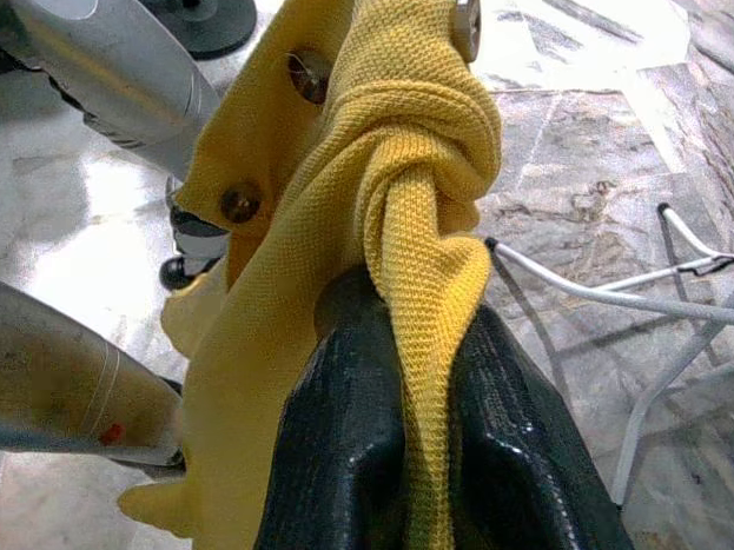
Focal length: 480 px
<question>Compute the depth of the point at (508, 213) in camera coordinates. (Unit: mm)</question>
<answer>1086 mm</answer>
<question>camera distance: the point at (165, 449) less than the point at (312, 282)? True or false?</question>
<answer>false</answer>
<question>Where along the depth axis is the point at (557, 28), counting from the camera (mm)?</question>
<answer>1378 mm</answer>
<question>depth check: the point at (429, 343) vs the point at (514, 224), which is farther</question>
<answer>the point at (514, 224)</answer>
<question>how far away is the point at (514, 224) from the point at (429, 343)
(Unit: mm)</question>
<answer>1072 mm</answer>
